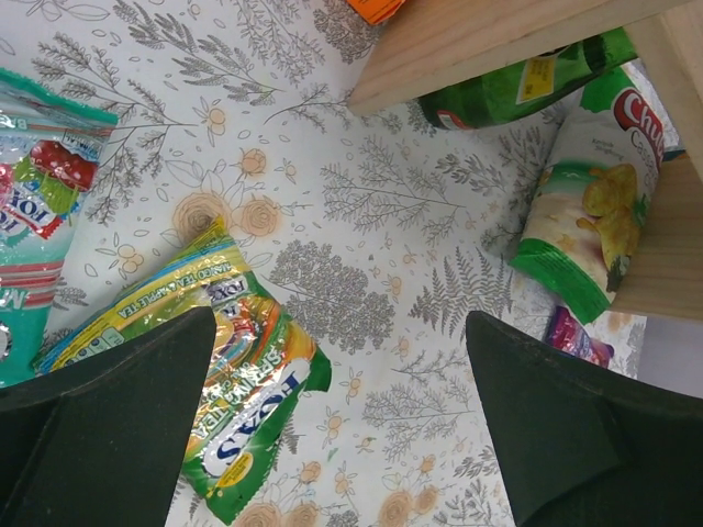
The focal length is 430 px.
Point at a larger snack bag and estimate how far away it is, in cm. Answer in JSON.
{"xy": [579, 240], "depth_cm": 43.0}
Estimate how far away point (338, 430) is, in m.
0.37
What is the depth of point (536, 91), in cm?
30.6
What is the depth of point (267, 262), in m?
0.32
